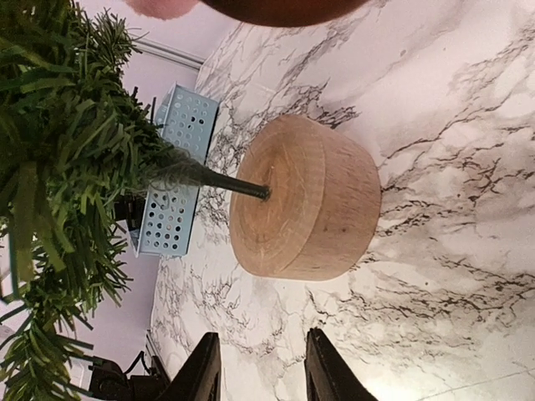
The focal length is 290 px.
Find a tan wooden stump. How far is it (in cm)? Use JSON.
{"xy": [311, 231], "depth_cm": 14.2}
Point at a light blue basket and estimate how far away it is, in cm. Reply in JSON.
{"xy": [186, 114], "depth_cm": 44.2}
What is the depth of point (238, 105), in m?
0.401
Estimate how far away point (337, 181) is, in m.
0.146
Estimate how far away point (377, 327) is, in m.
0.145
